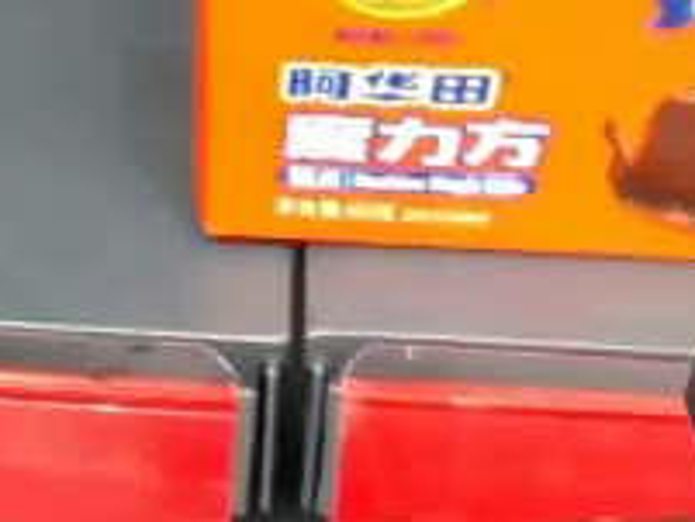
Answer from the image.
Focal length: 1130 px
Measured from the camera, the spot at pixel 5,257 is 9.0 in away.
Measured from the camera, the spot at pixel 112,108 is 10.4 in away.
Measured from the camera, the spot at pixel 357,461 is 8.6 in away.
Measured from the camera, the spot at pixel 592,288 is 9.3 in away.
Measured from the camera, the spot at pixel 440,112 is 8.5 in away.
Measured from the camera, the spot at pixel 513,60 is 8.2 in away.
